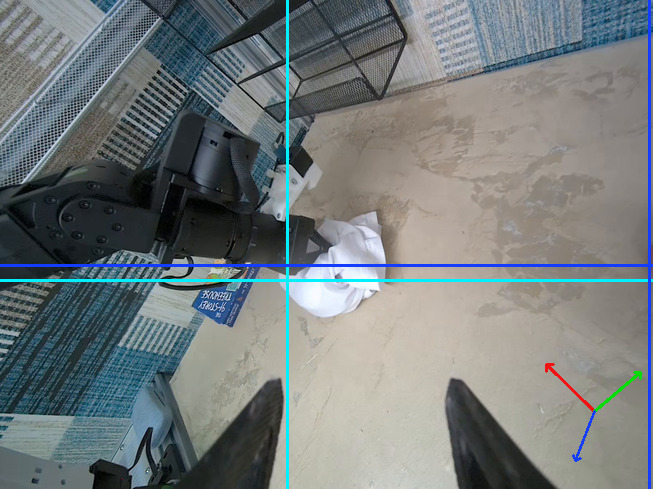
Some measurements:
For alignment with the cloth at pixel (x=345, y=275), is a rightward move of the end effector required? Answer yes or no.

No

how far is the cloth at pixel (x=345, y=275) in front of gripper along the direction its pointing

24.4cm

